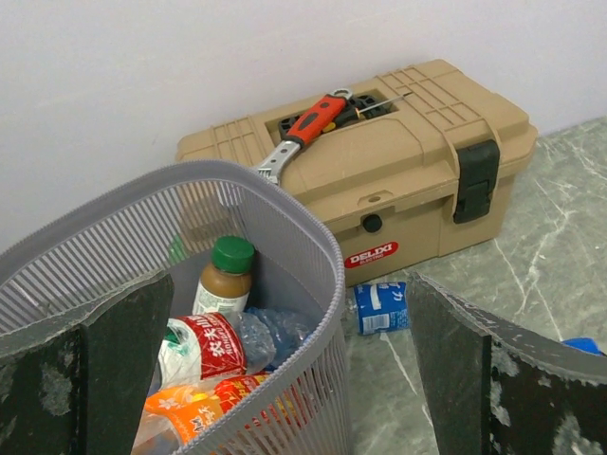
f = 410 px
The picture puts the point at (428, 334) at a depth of 12 cm.
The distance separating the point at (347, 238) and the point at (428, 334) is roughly 40 cm.
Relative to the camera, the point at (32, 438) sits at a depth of 7 cm.
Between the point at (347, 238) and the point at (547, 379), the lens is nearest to the point at (547, 379).
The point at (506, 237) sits 62 cm from the camera.
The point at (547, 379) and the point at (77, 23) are 60 cm apart.
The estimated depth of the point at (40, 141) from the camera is 57 cm.
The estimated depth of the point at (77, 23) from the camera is 49 cm.
